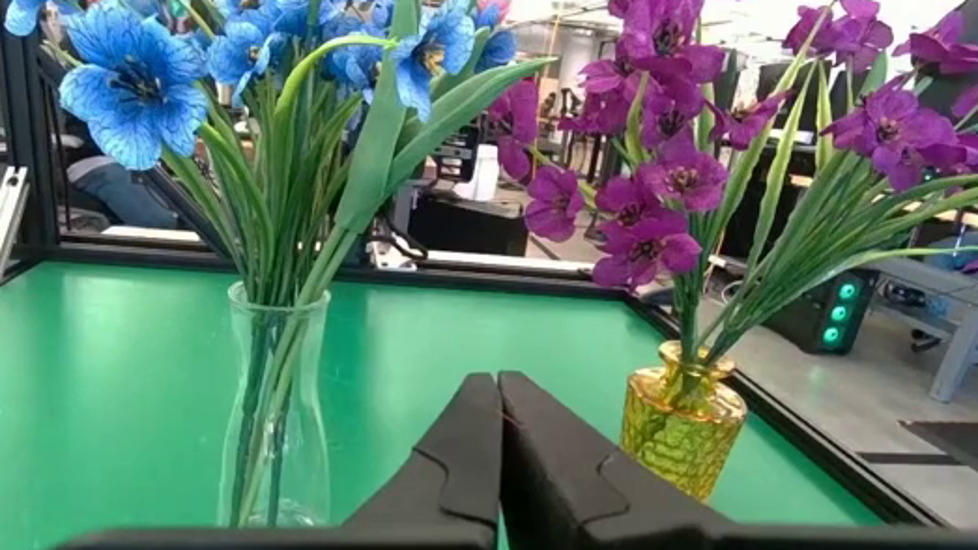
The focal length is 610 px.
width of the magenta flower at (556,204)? 2.0 centimeters
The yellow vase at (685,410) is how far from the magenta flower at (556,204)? 19.0 centimeters
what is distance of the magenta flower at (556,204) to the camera 24.9 centimeters
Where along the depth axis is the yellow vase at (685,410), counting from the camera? 36.8 centimeters
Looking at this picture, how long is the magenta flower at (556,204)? 2.9 centimeters
